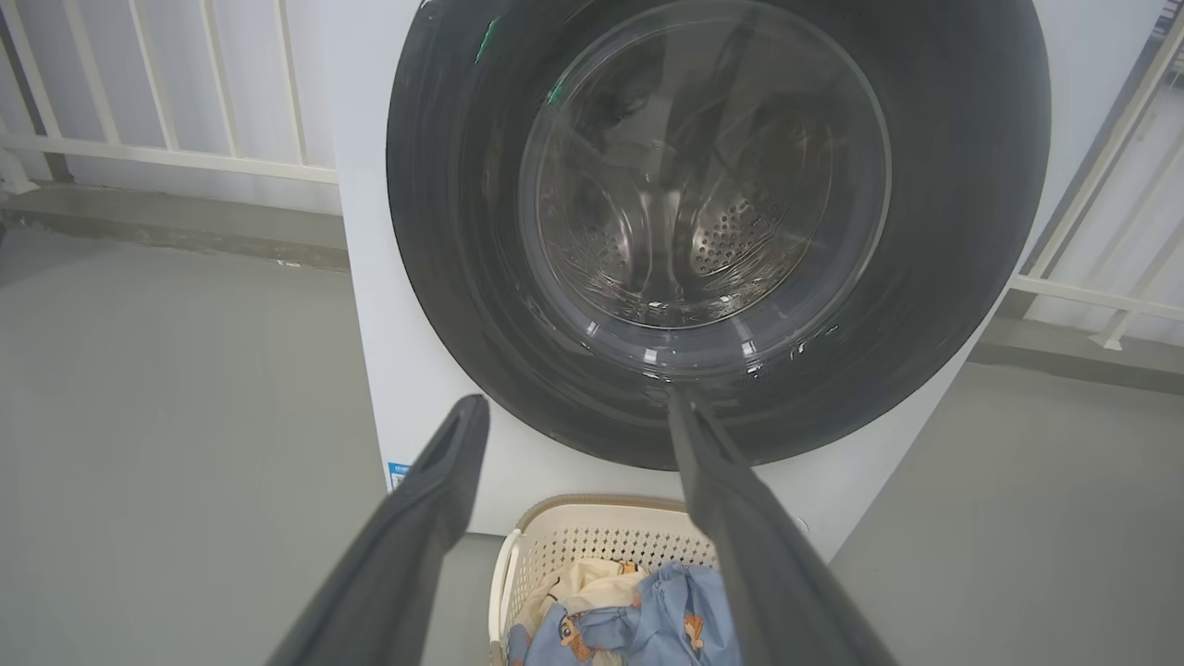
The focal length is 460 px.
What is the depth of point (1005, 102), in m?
0.280
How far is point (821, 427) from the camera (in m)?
0.416
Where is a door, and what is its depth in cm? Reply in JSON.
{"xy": [943, 184], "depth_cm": 32.0}
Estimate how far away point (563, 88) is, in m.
0.341
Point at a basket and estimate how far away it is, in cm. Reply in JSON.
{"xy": [592, 537], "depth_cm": 53.3}
